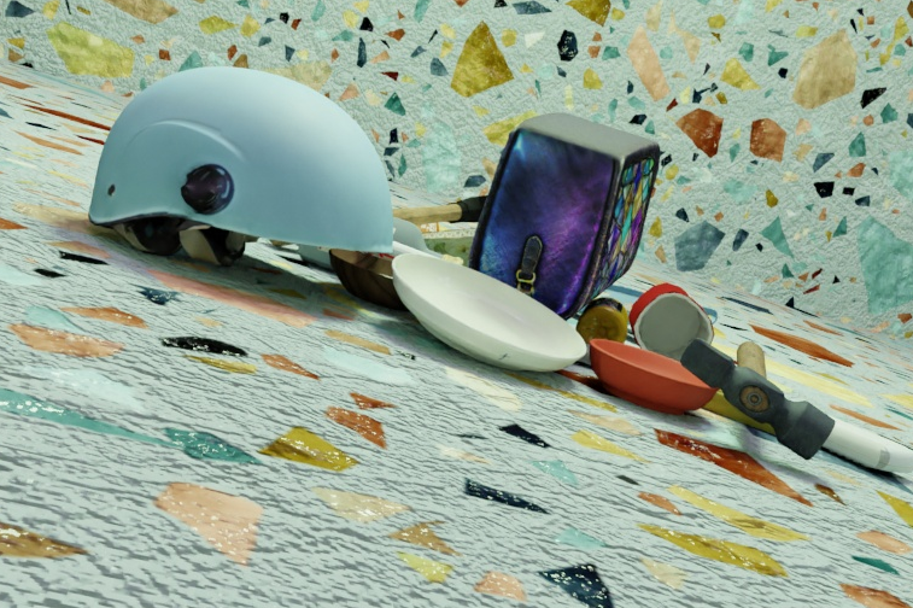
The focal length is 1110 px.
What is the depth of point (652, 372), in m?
0.959
